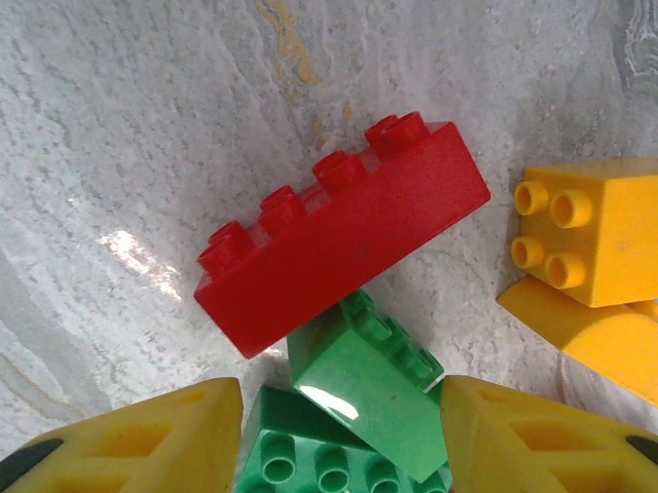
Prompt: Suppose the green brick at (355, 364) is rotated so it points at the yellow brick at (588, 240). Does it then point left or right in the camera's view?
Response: right

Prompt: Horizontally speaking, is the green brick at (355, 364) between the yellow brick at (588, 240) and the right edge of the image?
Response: no

